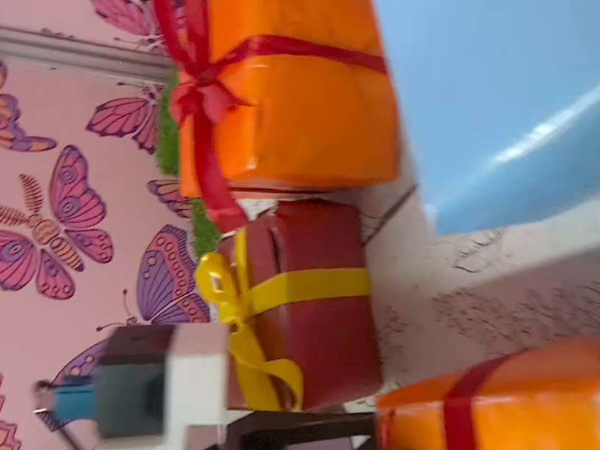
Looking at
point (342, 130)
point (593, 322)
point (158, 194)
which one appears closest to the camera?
point (593, 322)

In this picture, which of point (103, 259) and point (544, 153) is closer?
point (544, 153)

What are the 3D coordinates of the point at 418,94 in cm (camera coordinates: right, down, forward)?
(5.3, -5.4, 20.8)

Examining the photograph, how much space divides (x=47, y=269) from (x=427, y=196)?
67.3cm

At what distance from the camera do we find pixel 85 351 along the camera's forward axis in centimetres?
74.3

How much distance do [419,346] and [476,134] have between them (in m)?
0.184

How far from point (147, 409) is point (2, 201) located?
25.83 inches

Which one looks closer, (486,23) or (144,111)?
(486,23)

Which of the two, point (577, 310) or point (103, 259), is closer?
point (577, 310)

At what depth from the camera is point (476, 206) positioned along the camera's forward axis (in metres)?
0.200

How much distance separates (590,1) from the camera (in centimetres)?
13.6

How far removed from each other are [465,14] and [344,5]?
0.152m

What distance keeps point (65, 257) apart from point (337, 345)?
21.32 inches

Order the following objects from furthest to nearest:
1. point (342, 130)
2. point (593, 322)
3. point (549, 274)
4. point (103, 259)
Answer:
point (103, 259) > point (342, 130) > point (549, 274) > point (593, 322)

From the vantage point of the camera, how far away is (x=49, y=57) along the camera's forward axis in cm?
79.8

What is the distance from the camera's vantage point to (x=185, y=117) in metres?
0.421

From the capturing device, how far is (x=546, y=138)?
15.6 centimetres

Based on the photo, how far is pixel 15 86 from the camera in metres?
0.786

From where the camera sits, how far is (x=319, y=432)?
0.851ft

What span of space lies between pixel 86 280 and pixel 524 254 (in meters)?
0.665

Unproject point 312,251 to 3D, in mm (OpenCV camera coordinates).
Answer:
(12, 17, 358)

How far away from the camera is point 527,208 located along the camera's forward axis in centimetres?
20.6

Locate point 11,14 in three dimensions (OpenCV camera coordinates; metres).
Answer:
(-0.390, -0.275, 0.746)
